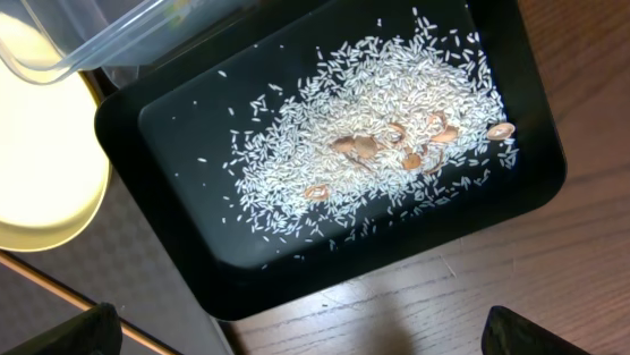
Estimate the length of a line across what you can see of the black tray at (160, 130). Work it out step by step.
Real size ≈ 27.2 cm
Opposite edges: (139, 206), (533, 58)
Size in pixels = √((533 - 139)² + (206 - 58)²) = 421 px
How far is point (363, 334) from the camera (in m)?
0.326
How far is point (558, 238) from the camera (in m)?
0.281
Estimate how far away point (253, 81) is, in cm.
26.6
